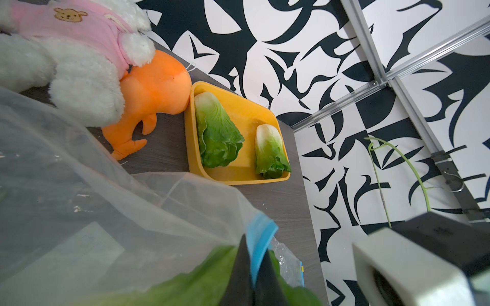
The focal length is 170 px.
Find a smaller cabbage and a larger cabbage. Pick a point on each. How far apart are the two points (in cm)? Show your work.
Smaller cabbage: pixel (270, 152), depth ≈ 50.3 cm
Larger cabbage: pixel (217, 137), depth ≈ 34.1 cm
Difference across the image ≈ 12.9 cm
Depth difference = 50.3 − 34.1 = 16.2 cm
Total distance = √(difference across the image² + depth difference²) = √(12.9² + 16.2²) = 20.7 cm
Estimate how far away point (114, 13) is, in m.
0.292
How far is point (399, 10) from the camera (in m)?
0.467
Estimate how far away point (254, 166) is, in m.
0.547
